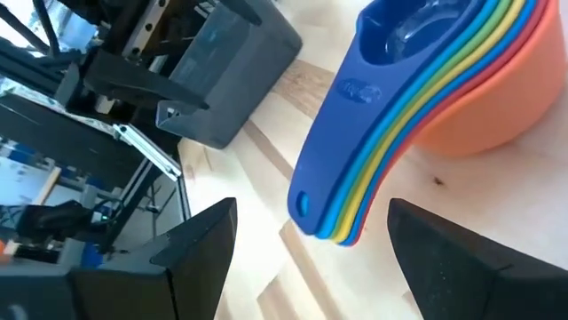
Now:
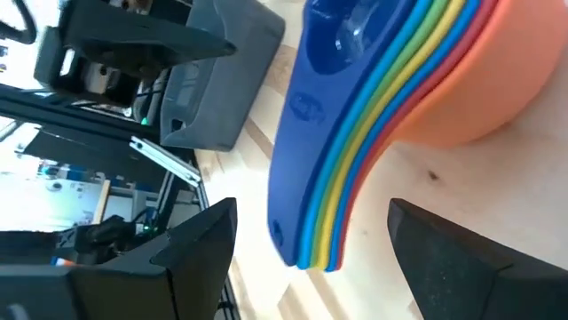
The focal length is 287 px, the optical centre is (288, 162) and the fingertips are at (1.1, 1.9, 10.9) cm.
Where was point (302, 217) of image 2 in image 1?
[336, 188]
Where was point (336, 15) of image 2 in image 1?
[388, 24]
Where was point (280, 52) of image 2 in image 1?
[293, 66]
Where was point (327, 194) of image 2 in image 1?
[361, 173]
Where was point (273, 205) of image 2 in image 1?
[302, 179]
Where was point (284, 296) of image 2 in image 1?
[267, 289]
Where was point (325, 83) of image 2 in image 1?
[378, 71]
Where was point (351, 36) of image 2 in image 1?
[400, 42]
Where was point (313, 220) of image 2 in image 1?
[344, 195]
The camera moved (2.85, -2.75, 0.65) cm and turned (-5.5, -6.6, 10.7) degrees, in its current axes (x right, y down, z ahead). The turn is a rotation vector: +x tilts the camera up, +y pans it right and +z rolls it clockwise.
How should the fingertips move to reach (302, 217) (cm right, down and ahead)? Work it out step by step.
In image 1: (336, 188)
Lens distortion: small
With the camera's turn undone = (336, 188) rotated by (5.5, 6.6, -10.7) degrees = (372, 148)
Parallax in x = 372 - 302 = 70 px
Pixels from centre = 372 - 288 = 84 px
Depth = (focal length * move right - pixels from centre * move ahead) / parallax = (287 * 2.85 - 84 * 0.65) / 70 = (817.95 - 54.6) / 70 = 763.35 / 70 = 10.9 cm
Right of the camera = (x - centre x) * depth / focal length = (302 - 288) * 10.9 / 287 = 0.5 cm
Down from the camera = (y - centre y) * depth / focal length = (217 - 162) * 10.9 / 287 = 2.1 cm
Offset = (right, down, depth) - fingertips = (0.5, 2.1, 10.9) - (1.1, 1.9, 10.9) = (-0.6, 0.2, 0.0) cm
Between the fingers? yes
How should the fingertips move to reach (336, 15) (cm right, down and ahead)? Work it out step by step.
In image 1: (388, 24)
Lens distortion: small
With the camera's turn undone = (388, 24) rotated by (5.5, 6.6, -10.7) degrees = (400, -40)
Parallax in x = 400 - 336 = 64 px
Pixels from centre = 400 - 288 = 112 px
Depth = (focal length * move right - pixels from centre * move ahead) / parallax = (287 * 2.85 - 112 * 0.65) / 64 = (817.95 - 72.8) / 64 = 745.15 / 64 = 11.6 cm
Right of the camera = (x - centre x) * depth / focal length = (336 - 288) * 11.6 / 287 = 1.9 cm
Down from the camera = (y - centre y) * depth / focal length = (15 - 162) * 11.6 / 287 = -5.9 cm
Offset = (right, down, depth) - fingertips = (1.9, -5.9, 11.6) - (1.1, 1.9, 10.9) = (0.8, -7.8, 0.7) cm
Between the fingers? no
